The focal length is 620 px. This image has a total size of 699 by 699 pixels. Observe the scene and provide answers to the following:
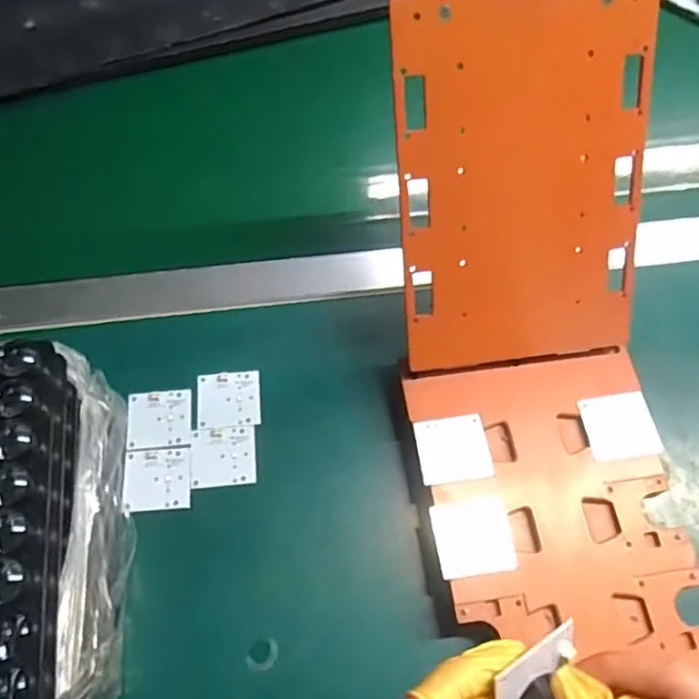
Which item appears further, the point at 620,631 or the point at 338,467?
the point at 338,467

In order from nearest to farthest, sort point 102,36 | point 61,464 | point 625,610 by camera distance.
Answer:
point 61,464 → point 625,610 → point 102,36

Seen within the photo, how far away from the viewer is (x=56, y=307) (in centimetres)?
49.6

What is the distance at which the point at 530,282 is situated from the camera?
1.385 feet

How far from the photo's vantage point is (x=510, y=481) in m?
0.416

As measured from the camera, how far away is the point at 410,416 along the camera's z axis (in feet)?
1.430

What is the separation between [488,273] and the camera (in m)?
0.416

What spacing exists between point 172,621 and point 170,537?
55 mm

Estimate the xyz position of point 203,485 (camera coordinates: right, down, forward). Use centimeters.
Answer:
(-10.6, 9.8, 44.5)

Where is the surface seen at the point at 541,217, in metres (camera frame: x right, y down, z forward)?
(0.127, -0.087, 0.408)

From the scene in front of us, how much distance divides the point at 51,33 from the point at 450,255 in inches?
19.20

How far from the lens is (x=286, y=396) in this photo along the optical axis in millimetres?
488

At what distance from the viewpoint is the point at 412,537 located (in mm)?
432

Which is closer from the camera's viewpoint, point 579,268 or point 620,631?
point 620,631

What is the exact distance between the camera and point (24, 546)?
0.991ft

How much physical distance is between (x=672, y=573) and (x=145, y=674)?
1.127ft

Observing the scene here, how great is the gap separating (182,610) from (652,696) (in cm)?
28.6

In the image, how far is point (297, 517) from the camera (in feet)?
1.442

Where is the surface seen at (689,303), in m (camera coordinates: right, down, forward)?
(0.277, -0.038, 0.502)

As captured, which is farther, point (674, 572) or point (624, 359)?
point (624, 359)

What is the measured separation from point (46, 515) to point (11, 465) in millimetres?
31

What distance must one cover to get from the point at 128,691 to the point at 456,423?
0.275m

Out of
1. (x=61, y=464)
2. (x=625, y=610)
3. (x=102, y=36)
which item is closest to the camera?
(x=61, y=464)
